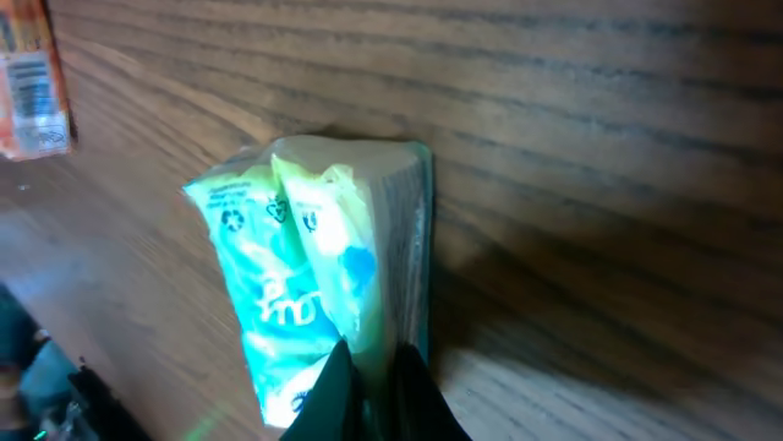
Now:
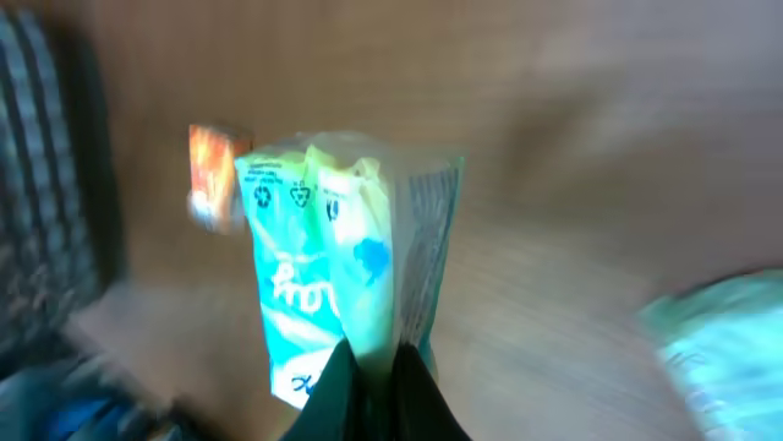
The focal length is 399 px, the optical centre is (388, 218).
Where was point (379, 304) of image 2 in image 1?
moved
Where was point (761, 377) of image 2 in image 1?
out of view
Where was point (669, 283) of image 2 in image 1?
out of view
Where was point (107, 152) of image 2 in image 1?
out of view
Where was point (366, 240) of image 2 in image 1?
moved
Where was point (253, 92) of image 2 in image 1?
out of view
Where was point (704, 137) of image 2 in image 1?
out of view
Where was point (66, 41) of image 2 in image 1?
out of view
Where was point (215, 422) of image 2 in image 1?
[122, 409]
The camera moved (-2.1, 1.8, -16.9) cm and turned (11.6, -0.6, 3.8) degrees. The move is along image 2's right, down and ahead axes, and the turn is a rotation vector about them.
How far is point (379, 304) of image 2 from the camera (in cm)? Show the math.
Same point in image 1: it moved, so can't triangulate
Depth ≈ 7.6 cm
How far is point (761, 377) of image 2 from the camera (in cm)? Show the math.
Same point in image 1: out of view, so can't triangulate
Depth ≈ 16.3 cm
